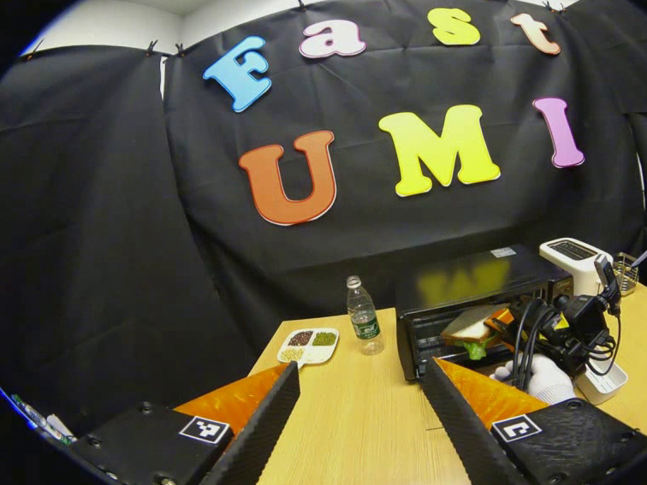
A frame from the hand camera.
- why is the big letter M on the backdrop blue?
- The M isn't blue, it's yellow.
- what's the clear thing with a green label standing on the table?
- It's a plastic bottle.
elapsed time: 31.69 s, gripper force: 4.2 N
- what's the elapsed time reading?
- The elapsed time is 31.69 s.
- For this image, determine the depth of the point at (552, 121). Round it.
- That's 57 centimetres.
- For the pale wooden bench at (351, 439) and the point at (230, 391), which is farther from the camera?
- The pale wooden bench at (351, 439) is the farther one.
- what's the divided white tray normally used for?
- keeping different foods separate
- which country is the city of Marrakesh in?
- Morocco
